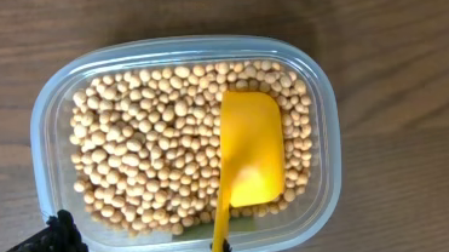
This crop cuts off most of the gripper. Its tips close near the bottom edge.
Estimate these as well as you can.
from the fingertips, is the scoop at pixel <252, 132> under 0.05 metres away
Nope
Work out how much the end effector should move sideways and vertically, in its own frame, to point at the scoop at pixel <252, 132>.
0.008 metres to the left, 0.033 metres down
